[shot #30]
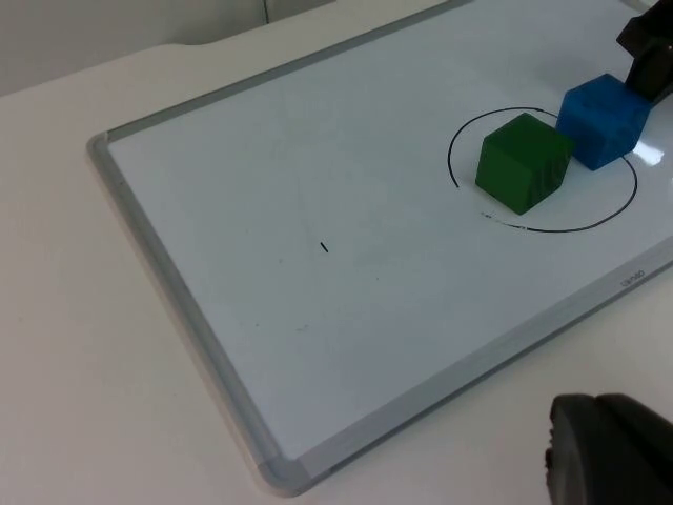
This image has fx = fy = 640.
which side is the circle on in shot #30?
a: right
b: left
a
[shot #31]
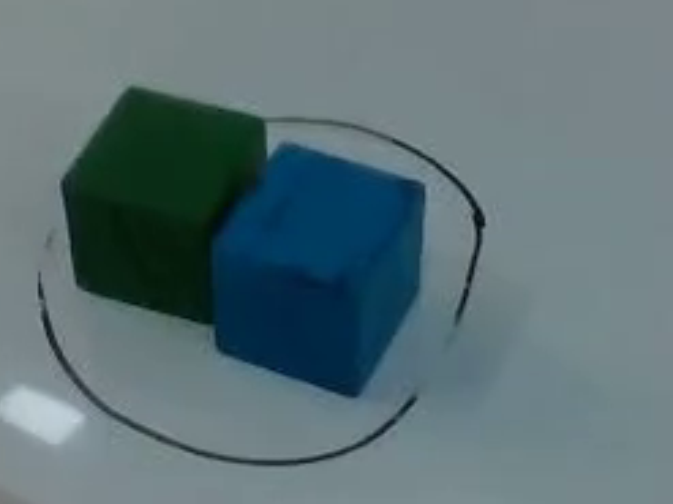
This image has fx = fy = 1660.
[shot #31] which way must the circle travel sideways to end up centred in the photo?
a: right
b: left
a
